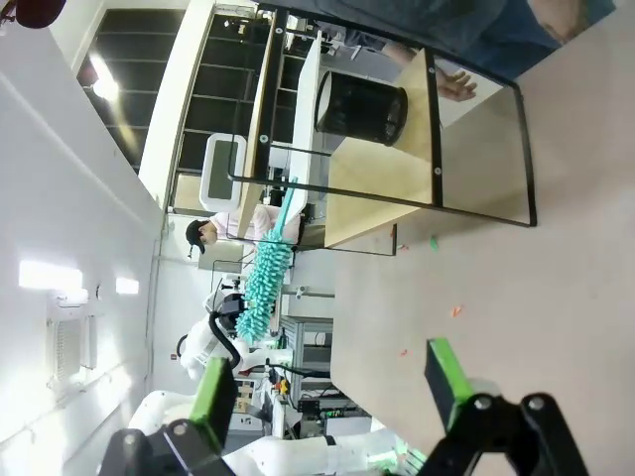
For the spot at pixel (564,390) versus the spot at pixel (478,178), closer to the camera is the spot at pixel (564,390).
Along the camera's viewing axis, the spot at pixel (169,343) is 505 centimeters out.
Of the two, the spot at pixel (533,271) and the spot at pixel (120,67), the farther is the spot at pixel (120,67).
